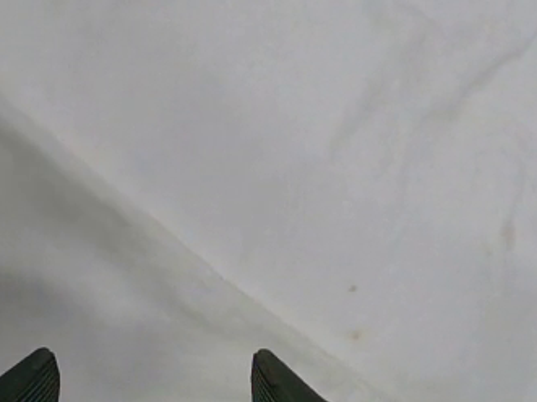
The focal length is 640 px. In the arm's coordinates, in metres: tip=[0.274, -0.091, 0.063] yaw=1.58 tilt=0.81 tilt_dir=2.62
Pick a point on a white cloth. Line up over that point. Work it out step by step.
White cloth: pixel (398, 109)
Going straight down, the gripper lands at: (82, 321)
Offset right in the picture ≈ 0.124 m
Offset up in the picture ≈ 0.065 m
Picture right, in the arm's axes = (cos(yaw), sin(yaw)) = (cos(1.58), sin(1.58)) = (-0.009, 1.000)
Picture up, in the arm's axes = (-sin(yaw), cos(yaw)) = (-1.000, -0.009)
Move = offset right × picture right + offset up × picture up = 0.124 × (-0.009, 1.000) + 0.065 × (-1.000, -0.009) = (-0.066, 0.123) m
New position = tip + move = (0.274, -0.091) + (-0.066, 0.123) = (0.208, 0.032) m
Length of the move = √((-0.066)² + 0.123²) = 0.140 m
Lined up before the move (within 0.02 m)? 0.140 ≥ 0.02, so no
